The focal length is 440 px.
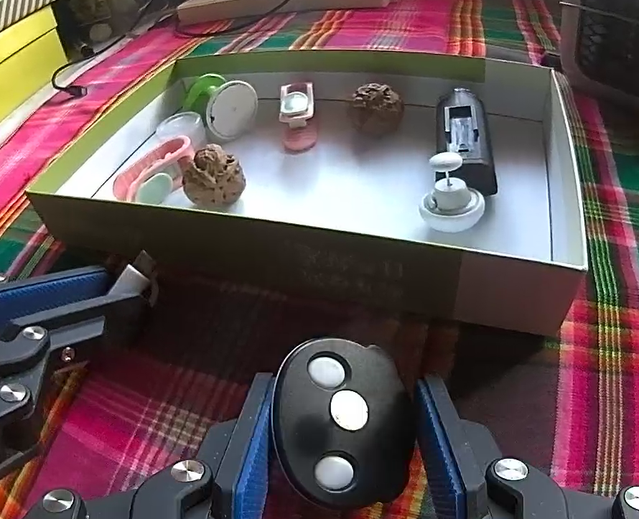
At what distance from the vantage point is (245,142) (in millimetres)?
241

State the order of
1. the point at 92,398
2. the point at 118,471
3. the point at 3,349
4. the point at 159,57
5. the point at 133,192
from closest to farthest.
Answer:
the point at 3,349, the point at 118,471, the point at 92,398, the point at 133,192, the point at 159,57

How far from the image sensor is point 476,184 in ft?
0.58

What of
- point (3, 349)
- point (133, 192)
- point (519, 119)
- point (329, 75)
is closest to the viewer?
point (3, 349)

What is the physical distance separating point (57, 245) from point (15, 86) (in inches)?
13.93

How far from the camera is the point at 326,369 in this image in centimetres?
11.2

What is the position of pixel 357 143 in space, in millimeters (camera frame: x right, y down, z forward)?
(19, -60, 224)

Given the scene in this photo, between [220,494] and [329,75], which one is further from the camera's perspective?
[329,75]

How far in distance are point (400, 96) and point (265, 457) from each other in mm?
209

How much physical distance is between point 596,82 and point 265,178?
0.21 meters

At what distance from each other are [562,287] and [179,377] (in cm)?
13.0

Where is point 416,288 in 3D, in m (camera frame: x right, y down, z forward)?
(0.031, 0.009, 0.139)

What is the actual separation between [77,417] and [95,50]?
532 mm

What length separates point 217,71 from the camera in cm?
26.7

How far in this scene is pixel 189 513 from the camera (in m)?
0.07

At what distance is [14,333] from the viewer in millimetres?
107

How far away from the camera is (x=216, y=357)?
5.96 inches

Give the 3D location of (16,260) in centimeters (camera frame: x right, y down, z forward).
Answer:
(-17.5, -0.1, 21.2)

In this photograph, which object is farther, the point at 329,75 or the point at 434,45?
the point at 434,45

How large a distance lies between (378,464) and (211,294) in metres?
0.10

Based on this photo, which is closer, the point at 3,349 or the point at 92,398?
the point at 3,349

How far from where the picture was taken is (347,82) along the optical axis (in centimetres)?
24.6

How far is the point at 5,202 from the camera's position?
26.1cm
